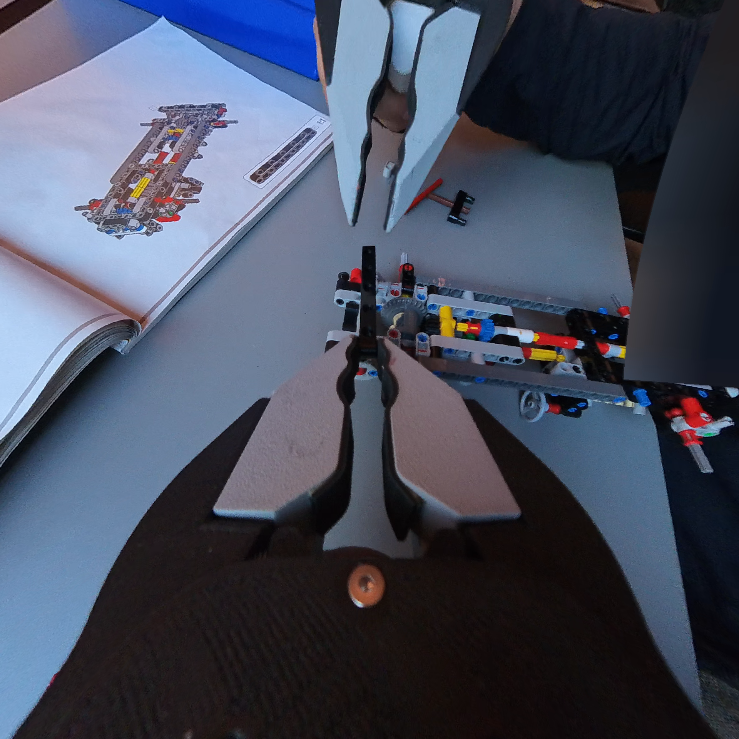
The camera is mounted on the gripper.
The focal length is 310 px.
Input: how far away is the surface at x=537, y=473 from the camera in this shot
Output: 7.2 centimeters.
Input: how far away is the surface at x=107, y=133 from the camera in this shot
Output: 23.0 centimeters.
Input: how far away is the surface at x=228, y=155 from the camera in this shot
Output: 24.7 centimeters.
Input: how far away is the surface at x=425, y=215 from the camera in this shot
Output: 27.2 centimeters.
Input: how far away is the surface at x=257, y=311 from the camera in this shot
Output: 20.7 centimeters.
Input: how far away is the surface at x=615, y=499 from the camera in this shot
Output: 20.7 centimeters.
